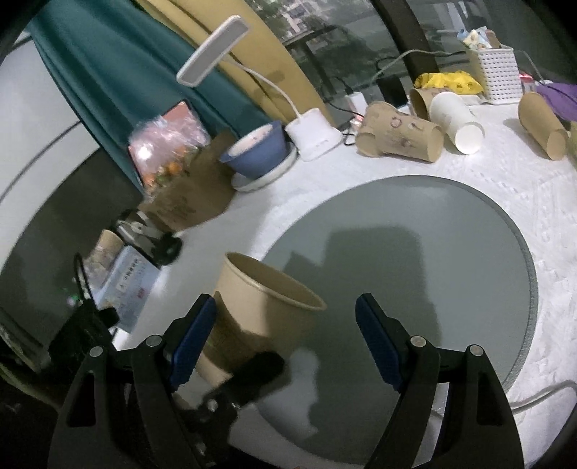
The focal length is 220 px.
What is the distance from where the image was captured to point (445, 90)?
25.2 centimetres

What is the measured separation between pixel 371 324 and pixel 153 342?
0.307 ft

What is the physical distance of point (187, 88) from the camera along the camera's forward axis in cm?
46.9

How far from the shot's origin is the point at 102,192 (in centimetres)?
47.4

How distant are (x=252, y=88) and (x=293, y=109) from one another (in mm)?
110

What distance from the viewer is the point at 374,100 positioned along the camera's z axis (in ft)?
1.241

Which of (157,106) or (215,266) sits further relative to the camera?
(157,106)

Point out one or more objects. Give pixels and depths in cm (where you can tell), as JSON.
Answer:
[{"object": "grey mat", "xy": [433, 235], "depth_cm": 18.4}, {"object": "white basket", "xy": [500, 76]}, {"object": "white desk lamp", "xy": [314, 134], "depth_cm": 45.0}, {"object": "saucer", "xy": [277, 172], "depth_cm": 45.7}, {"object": "brown paper bag", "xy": [191, 198], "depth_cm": 47.0}, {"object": "cup", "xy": [260, 318], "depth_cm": 11.2}]

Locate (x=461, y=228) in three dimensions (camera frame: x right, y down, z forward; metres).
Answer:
(0.170, -0.007, 0.167)

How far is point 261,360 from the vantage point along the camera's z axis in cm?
11.0

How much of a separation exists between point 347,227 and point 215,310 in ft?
0.629

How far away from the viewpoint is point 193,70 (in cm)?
27.3

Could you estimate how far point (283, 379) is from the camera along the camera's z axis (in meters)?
0.171

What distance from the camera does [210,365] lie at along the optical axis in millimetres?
114

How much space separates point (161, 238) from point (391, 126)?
1.765 ft

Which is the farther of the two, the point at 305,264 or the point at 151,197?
the point at 151,197

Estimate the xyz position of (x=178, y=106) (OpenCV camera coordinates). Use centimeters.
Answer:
(-30.7, -36.8, 50.3)
